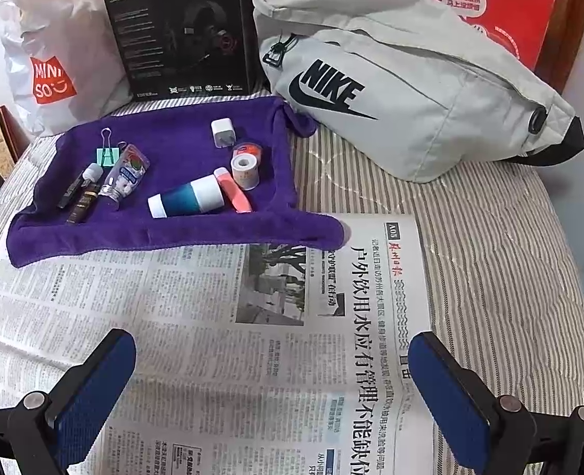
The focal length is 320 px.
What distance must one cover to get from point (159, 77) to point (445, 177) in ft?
1.515

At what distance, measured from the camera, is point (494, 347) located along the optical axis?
0.252 m

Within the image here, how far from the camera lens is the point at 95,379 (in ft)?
0.239

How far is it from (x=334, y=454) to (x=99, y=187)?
392mm

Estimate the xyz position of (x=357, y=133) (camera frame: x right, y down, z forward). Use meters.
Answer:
(0.080, -0.125, 0.367)

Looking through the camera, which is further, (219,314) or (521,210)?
(521,210)

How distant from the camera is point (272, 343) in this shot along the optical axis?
0.261 meters

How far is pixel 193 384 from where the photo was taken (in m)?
0.230

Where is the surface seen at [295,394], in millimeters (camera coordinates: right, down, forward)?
(4, 118, 220)

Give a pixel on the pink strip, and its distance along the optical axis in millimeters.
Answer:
(237, 197), 332 millimeters

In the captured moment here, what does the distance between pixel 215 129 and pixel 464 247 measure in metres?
0.330

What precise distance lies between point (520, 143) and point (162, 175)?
431 mm

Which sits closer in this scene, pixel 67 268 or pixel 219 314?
pixel 219 314

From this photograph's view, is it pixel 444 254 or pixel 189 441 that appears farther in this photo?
pixel 444 254

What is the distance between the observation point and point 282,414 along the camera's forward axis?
0.218 metres

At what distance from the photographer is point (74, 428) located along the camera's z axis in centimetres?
5.7

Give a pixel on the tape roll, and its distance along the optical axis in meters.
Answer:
(246,165), 0.347 meters

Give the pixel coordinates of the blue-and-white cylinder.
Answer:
[187, 197]

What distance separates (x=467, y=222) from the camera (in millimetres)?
339

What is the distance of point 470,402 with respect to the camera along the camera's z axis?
67mm

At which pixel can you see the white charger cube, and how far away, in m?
(223, 132), 0.382 m
